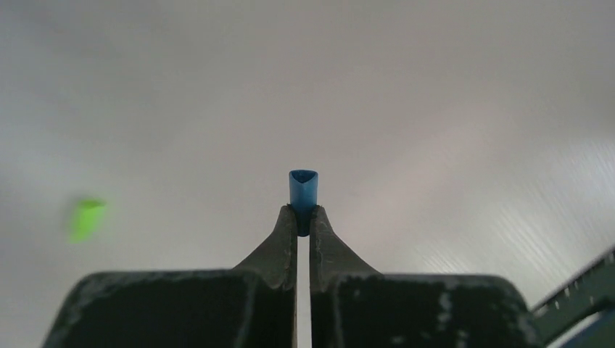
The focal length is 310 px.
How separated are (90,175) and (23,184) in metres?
0.051

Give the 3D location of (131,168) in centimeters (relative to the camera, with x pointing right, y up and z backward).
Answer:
(-14.1, 0.5, -24.7)

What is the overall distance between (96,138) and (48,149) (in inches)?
1.45

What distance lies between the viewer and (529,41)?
248mm

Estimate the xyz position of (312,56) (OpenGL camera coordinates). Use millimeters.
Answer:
(2, 90, -236)

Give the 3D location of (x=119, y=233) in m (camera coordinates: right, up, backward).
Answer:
(-0.160, -0.049, -0.261)

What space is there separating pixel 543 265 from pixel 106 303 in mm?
388

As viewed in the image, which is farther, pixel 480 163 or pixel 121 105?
pixel 480 163

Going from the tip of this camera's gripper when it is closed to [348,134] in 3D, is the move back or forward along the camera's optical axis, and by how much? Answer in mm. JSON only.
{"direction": "forward", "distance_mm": 106}

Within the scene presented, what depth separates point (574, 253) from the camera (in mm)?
311

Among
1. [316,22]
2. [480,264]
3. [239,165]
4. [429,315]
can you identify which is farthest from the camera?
[480,264]

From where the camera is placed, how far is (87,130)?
0.236 m

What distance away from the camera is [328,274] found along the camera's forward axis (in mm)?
72

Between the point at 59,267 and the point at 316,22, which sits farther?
the point at 59,267

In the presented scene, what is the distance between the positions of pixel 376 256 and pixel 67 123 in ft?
0.909

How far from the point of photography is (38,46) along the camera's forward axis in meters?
0.218

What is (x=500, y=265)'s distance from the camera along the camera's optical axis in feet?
1.005

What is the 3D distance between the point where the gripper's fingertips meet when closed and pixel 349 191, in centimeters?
12.5

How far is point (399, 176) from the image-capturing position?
0.270 metres

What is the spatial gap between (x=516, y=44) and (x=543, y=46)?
0.024m

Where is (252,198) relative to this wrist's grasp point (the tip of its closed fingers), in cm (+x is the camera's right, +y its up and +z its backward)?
(-4.6, -0.2, -11.3)

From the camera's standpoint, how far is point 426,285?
0.109ft

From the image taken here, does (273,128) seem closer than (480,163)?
Yes

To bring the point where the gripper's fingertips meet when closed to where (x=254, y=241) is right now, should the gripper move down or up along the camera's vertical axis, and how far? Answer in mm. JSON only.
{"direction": "down", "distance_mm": 40}

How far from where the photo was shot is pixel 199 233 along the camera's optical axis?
26.7 cm

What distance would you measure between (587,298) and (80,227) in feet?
1.631

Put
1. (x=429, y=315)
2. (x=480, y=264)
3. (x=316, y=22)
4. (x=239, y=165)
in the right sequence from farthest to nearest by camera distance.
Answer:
(x=480, y=264)
(x=239, y=165)
(x=316, y=22)
(x=429, y=315)
